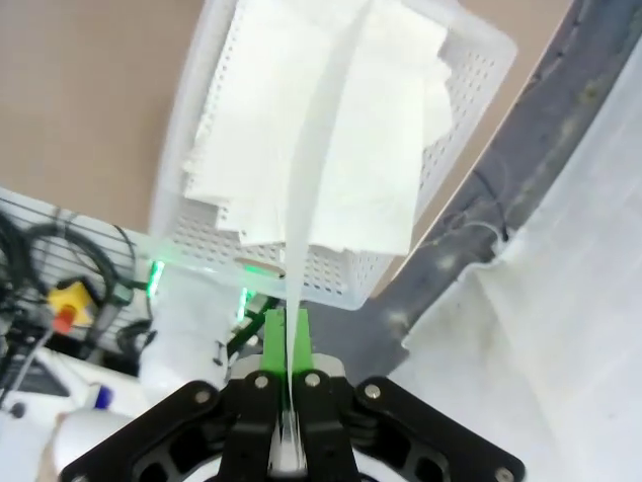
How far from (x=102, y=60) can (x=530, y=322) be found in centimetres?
147.1

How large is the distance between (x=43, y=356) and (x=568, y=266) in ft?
5.46

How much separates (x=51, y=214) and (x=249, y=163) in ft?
1.42

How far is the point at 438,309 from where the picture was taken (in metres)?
1.73

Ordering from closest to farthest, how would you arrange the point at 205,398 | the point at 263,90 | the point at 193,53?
1. the point at 205,398
2. the point at 193,53
3. the point at 263,90

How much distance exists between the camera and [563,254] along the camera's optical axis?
3.929 ft

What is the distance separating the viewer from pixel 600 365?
0.90 m

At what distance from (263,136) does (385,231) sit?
0.14 m

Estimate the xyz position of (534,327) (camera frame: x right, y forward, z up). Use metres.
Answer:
(0.807, 1.205, -0.323)

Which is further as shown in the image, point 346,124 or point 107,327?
point 107,327

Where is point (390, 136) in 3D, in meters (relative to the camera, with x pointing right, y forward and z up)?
(0.061, 0.314, 0.093)

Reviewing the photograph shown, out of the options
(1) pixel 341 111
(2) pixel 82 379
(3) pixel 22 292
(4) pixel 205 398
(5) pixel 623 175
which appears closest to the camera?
(4) pixel 205 398

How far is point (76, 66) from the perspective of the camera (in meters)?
0.26

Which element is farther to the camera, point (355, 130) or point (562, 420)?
point (562, 420)

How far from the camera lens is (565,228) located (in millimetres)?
1226

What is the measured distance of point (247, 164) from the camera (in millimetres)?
318

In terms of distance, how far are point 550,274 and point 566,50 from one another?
2.922 feet

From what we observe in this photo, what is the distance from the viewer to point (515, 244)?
143.5 cm

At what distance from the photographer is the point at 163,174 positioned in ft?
0.86

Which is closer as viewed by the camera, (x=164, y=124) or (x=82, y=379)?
(x=164, y=124)

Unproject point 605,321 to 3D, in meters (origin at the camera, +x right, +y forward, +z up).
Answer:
(0.946, 0.943, -0.261)

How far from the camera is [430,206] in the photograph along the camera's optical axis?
0.39 m

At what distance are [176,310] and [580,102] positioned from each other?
5.304 ft
